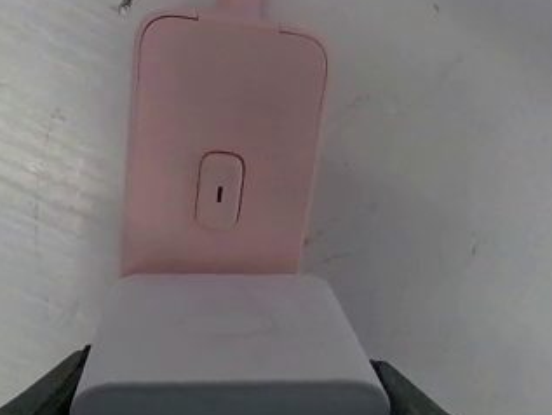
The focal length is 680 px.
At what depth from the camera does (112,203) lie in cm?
18.6

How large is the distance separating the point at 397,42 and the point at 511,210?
0.193ft

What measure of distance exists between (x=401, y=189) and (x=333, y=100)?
1.25 inches

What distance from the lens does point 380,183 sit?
192 millimetres

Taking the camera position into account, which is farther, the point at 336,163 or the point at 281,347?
the point at 336,163

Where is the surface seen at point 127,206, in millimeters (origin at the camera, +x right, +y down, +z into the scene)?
(-34, 0, 156)

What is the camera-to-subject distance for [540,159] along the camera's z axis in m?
0.195

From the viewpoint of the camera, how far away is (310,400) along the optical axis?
0.110 m

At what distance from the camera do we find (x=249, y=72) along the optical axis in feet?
0.497

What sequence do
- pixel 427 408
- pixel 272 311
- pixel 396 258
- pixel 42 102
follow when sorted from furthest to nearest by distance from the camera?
pixel 396 258, pixel 42 102, pixel 272 311, pixel 427 408

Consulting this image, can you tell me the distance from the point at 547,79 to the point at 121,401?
0.143 meters

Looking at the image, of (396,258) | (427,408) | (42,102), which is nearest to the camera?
(427,408)

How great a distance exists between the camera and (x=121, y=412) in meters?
0.107

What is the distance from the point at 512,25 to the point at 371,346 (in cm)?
9.8

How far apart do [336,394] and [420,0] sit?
11.1 centimetres

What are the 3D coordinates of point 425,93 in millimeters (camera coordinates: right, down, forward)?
(40, -30, 186)

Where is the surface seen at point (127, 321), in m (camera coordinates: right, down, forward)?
(-0.029, 0.022, 0.130)

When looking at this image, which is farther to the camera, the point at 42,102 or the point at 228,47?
the point at 42,102

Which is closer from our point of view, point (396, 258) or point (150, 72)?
point (150, 72)

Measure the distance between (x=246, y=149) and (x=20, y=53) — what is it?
64 millimetres

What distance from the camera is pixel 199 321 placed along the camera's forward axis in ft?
0.427

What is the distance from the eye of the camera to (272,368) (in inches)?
4.43

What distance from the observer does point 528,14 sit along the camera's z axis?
18.3 cm
